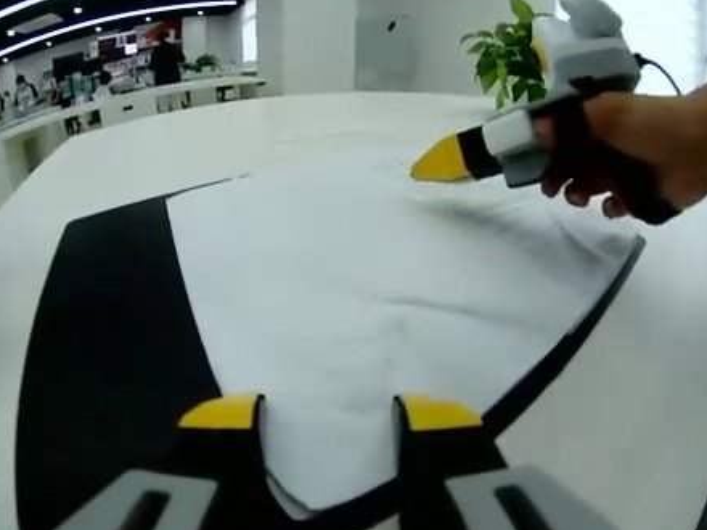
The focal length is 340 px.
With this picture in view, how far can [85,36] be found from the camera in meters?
3.79

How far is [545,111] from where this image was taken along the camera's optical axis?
159mm

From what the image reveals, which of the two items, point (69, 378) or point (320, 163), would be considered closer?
point (69, 378)

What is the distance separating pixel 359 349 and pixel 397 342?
0.058 ft

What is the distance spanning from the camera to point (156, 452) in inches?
3.86

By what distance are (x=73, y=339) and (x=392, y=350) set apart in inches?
6.64

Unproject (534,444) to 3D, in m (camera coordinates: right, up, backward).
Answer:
(0.074, -0.073, -0.109)

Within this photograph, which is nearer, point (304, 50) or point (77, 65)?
point (304, 50)

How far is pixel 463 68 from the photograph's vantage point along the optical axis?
2.49 meters

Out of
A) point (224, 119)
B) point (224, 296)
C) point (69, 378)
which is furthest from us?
point (224, 119)

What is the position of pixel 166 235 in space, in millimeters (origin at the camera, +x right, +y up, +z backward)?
(-141, 21, -227)

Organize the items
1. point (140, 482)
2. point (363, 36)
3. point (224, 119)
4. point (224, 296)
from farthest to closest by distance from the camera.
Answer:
point (363, 36) → point (224, 119) → point (224, 296) → point (140, 482)

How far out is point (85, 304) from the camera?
0.16 meters

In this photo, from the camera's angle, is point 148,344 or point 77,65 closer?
point 148,344

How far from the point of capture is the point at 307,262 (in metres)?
0.20

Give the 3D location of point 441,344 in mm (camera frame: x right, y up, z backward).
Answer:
(40, -36, -148)

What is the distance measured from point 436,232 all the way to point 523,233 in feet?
0.23

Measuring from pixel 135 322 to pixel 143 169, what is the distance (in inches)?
11.94

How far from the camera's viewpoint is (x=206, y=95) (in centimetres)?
401.1

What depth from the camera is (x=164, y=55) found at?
312.9 centimetres

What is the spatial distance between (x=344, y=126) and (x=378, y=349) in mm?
494

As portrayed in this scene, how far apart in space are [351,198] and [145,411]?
0.712 ft

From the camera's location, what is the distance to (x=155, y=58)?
310.0 cm
